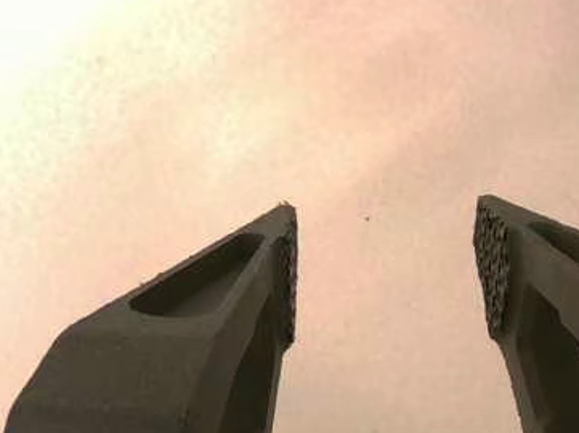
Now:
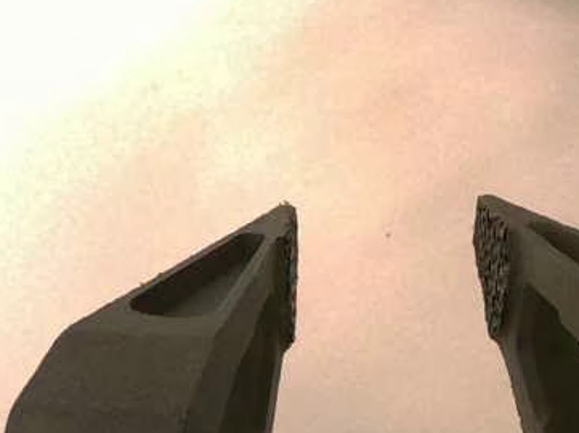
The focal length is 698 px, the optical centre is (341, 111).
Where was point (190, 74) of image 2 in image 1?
[140, 46]
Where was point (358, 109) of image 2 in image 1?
[331, 81]
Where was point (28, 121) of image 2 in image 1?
out of view
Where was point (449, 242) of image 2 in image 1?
[439, 226]
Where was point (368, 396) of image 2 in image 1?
[351, 390]
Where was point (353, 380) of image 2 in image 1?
[335, 374]
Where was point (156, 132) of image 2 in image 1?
[106, 111]
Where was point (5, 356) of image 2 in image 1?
out of view
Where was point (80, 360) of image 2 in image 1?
on the gripper
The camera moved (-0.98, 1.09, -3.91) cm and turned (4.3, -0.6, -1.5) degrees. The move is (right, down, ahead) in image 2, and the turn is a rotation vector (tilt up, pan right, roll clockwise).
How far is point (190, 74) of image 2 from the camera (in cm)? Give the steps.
Match in image 1: (140, 46)
Lens distortion: small
Without the rotation = (140, 46) rotated by (-4.3, 0.6, 1.5) degrees = (150, 94)
Shift in x = 150 - 190 = -40 px
Pixels from centre = 150 - 341 = -191 px
Depth = (focal length * move right - pixels from centre * move ahead) / shift = (698 * (-0.98) - (-191) * (-3.91)) / (-40) = (-684.04 - 746.81) / (-40) = -1430.85 / (-40) = 35.8 cm
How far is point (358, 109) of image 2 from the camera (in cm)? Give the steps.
Match in image 1: (331, 81)
Lens distortion: small
Without the rotation = (331, 81) rotated by (-4.3, 0.6, 1.5) degrees = (338, 133)
Shift in y = 133 - 109 = 24 px
Pixels from centre = 133 - 111 = 22 px
Depth = (focal length * move down - pixels from centre * move ahead) / shift = (698 * 1.09 - 22 * (-3.91)) / 24 = (760.82 - (-86.02)) / 24 = 846.84 / 24 = 35.3 cm
